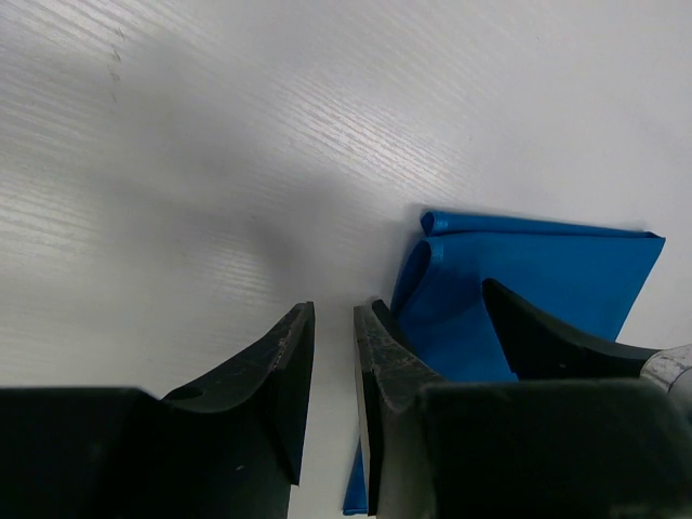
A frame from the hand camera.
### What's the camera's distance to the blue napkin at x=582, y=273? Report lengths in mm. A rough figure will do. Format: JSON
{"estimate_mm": 321}

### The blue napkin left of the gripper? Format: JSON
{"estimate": false}

